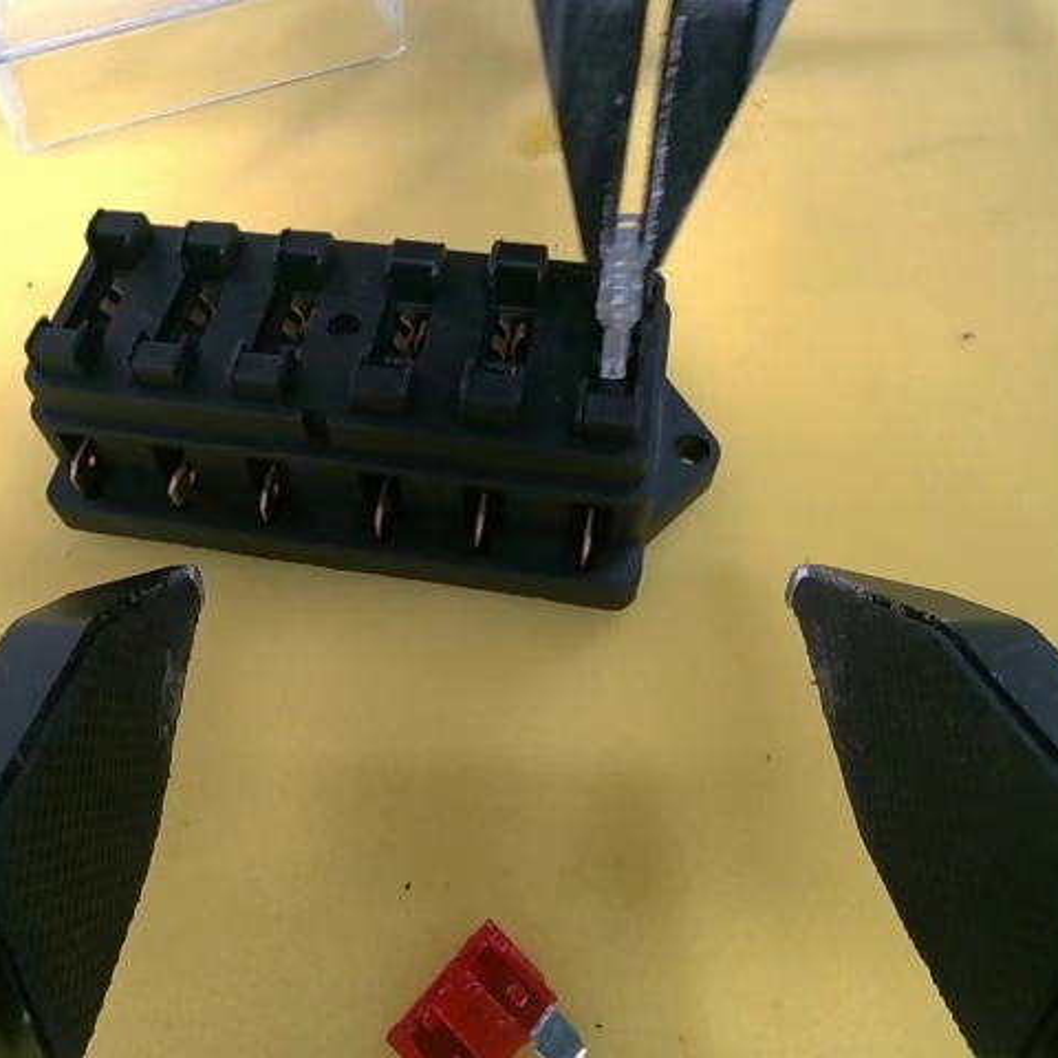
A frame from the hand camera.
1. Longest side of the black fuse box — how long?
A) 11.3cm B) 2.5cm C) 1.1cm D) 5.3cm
A
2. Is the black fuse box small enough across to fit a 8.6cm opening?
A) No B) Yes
B
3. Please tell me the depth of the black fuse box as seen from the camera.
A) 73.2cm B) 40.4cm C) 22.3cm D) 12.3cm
D
